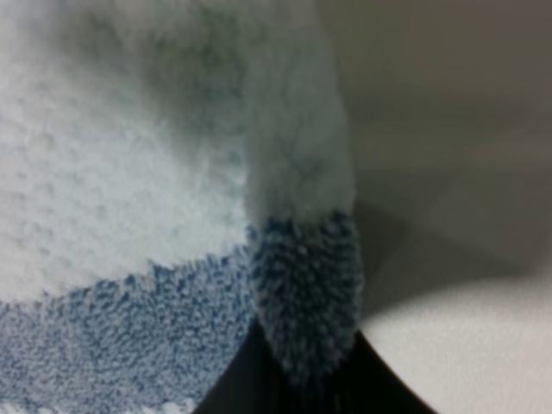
**Question:** i need the depth for the spot at pixel (7, 297)
[millimetres] Tell me briefly.
**Answer:** The depth is 145 millimetres.

**Question:** From this vantage point, how far off is the spot at pixel (424, 175) (millimetres)? Tell me briefly.
**Answer:** Estimated at 95 millimetres.

**Question:** What distance separates the spot at pixel (28, 357) from the camera (millimetres)? Tell me briefly.
**Answer:** Approximately 158 millimetres.

**Question:** What's the distance to the spot at pixel (85, 187) from the camera position (millimetres)? Tell me briefly.
**Answer:** 113 millimetres from the camera.

**Question:** Depth of the spot at pixel (454, 60) from the viewer (millimetres)? Tell me briefly.
**Answer:** Looks like 83 millimetres.

**Question:** Range to the spot at pixel (190, 260) (millimetres)? Tell me briefly.
**Answer:** Roughly 113 millimetres from the viewpoint.

